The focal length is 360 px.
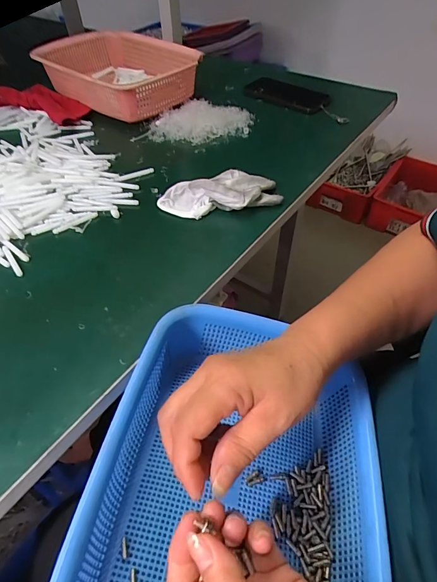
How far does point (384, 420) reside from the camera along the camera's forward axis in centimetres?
32.0

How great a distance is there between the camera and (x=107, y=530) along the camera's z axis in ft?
0.928

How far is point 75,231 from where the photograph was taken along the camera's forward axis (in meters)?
0.446

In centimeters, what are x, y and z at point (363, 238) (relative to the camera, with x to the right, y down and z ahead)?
(58.7, -21.1, 145.3)

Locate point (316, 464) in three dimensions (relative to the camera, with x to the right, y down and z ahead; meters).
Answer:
(0.094, 0.166, 0.343)

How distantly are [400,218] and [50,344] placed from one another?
1.439 metres

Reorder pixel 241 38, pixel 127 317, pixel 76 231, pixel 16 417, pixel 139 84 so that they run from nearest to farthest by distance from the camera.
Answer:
pixel 16 417 → pixel 127 317 → pixel 76 231 → pixel 139 84 → pixel 241 38

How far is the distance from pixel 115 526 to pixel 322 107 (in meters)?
0.677

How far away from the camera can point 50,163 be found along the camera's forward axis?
1.757ft

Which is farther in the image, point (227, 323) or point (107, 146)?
point (107, 146)

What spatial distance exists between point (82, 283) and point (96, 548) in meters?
0.242

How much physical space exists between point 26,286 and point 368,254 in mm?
1355

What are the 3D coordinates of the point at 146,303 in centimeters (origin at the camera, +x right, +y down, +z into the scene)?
(-7.5, 1.3, 37.2)

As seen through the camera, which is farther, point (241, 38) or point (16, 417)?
point (241, 38)

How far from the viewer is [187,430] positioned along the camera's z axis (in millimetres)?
218

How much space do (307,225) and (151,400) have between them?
3.672 feet

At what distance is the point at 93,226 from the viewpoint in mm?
461

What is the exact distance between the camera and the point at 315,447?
1.155ft

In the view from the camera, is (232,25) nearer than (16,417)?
No

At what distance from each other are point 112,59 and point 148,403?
74.2cm

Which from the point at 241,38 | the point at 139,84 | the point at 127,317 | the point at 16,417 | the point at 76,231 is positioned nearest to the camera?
the point at 16,417

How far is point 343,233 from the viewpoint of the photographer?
141.7 centimetres

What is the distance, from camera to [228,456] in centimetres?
22.6
